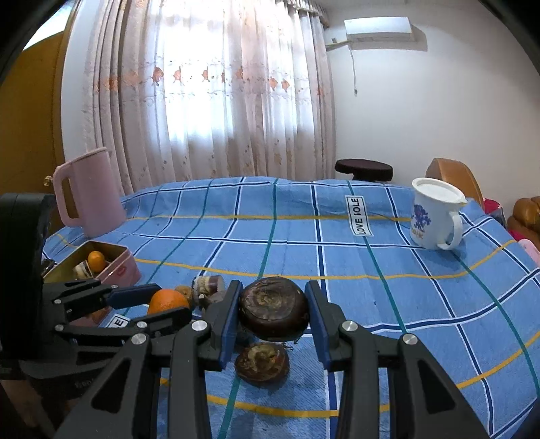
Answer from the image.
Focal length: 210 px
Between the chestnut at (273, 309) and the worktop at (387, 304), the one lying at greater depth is the worktop.
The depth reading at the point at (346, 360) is 6.3 cm.
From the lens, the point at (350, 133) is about 215.0 cm away.
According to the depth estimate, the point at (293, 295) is 10.3 cm from the camera.
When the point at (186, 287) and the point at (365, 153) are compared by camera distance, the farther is the point at (365, 153).
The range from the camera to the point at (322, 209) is 37.1 cm.
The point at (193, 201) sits 44.0 cm from the camera.
